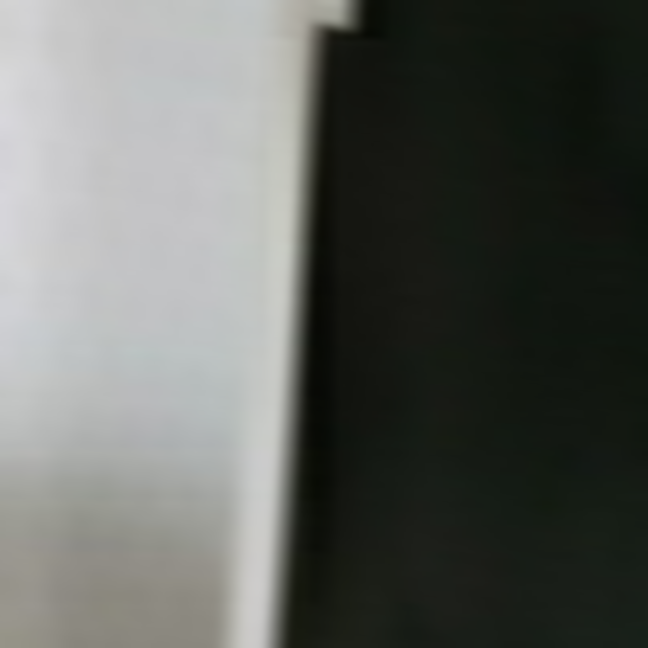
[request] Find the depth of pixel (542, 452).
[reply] 17.0 cm
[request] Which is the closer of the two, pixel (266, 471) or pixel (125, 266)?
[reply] pixel (266, 471)
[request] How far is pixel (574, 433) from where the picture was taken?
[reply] 17.0 cm
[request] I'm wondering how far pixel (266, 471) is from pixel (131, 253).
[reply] 4.3 cm
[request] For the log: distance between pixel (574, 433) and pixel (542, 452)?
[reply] 0.6 cm
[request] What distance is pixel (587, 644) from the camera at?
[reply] 17.7 cm
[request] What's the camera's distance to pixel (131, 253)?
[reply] 16.0 cm
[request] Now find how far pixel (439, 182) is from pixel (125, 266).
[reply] 5.1 cm
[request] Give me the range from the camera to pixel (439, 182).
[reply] 16.1 cm
